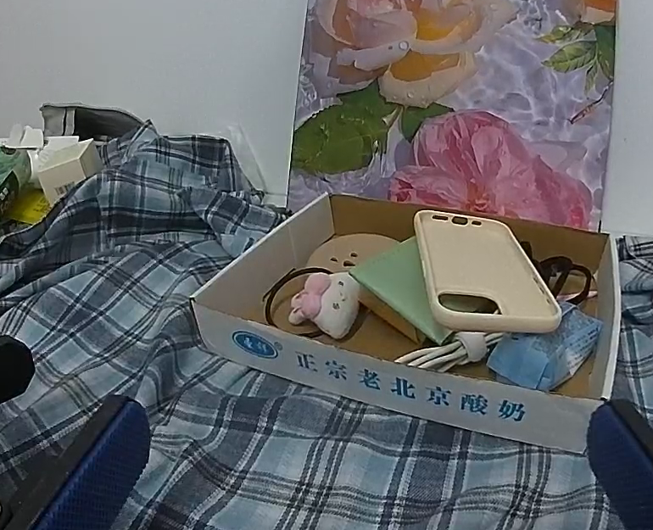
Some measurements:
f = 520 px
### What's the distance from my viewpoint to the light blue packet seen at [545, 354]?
The light blue packet seen at [545, 354] sits about 25.1 cm away.

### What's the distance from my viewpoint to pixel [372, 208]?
Pixel [372, 208] sits about 42.7 cm away.

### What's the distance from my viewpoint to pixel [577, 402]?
Pixel [577, 402] sits about 21.4 cm away.

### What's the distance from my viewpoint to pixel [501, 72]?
Pixel [501, 72] sits about 39.9 cm away.

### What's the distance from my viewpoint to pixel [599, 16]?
Pixel [599, 16] sits about 35.0 cm away.

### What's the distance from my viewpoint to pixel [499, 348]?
Pixel [499, 348] sits about 27.6 cm away.

